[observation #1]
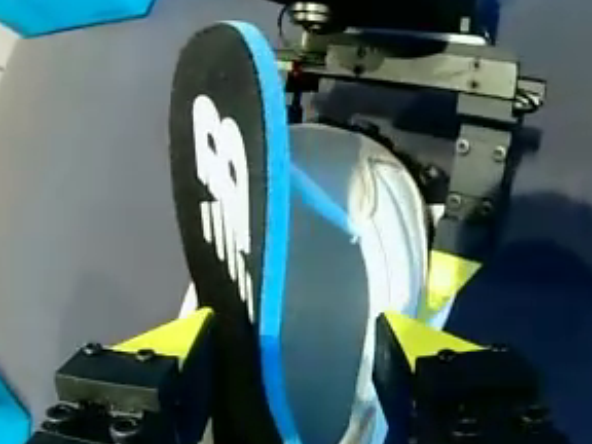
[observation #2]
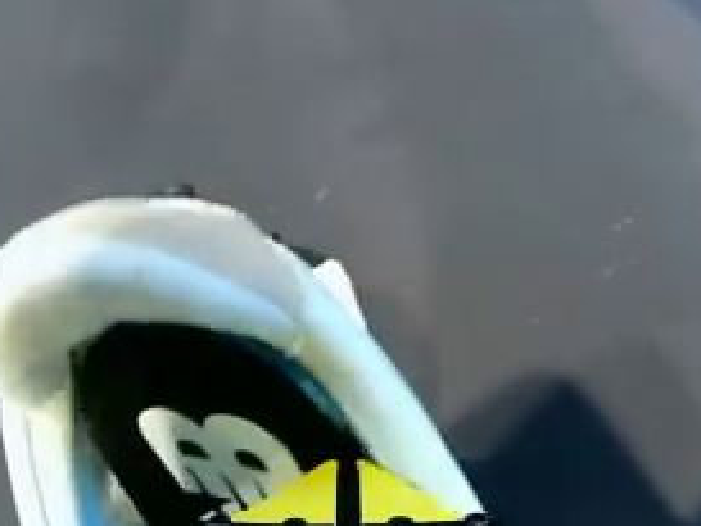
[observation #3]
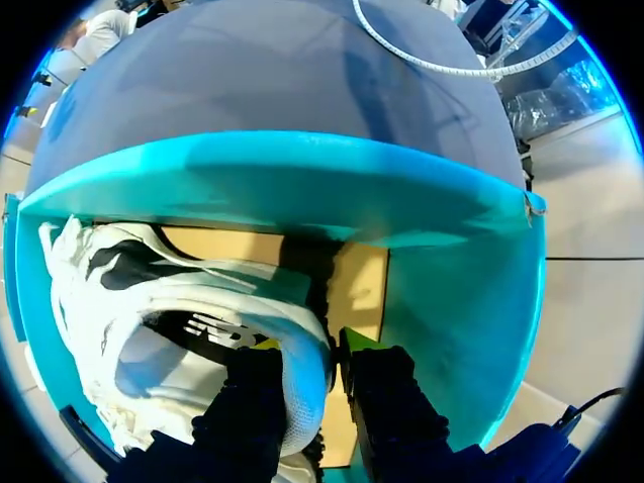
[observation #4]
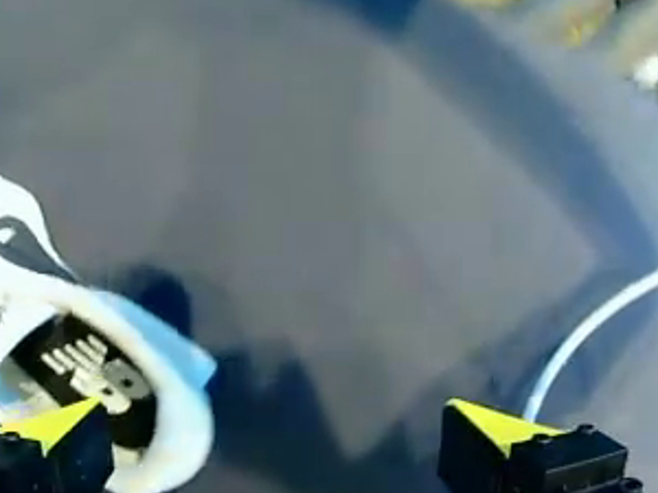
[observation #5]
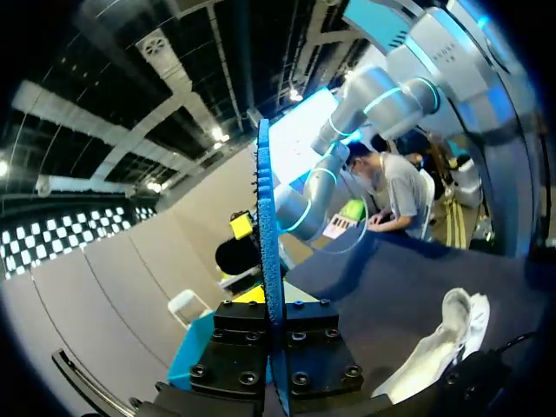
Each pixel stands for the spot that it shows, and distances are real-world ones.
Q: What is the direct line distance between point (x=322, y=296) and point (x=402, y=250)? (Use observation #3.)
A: From point (x=322, y=296) to point (x=402, y=250) it is 73 millimetres.
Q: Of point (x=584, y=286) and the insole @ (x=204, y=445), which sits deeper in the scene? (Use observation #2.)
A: Of the two, point (x=584, y=286) and the insole @ (x=204, y=445), the farther is point (x=584, y=286).
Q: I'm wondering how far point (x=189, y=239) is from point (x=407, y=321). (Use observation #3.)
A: distance from point (x=407, y=321) to point (x=189, y=239) is roughly 187 millimetres
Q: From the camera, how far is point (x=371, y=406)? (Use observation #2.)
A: The range from the camera to point (x=371, y=406) is 94 millimetres.
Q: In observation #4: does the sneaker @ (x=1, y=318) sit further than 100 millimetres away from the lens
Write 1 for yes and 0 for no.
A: 1
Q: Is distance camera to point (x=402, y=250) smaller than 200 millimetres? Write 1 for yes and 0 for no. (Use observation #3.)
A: 1
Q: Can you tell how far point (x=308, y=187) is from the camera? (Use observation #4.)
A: The picture puts point (x=308, y=187) at a depth of 315 millimetres.
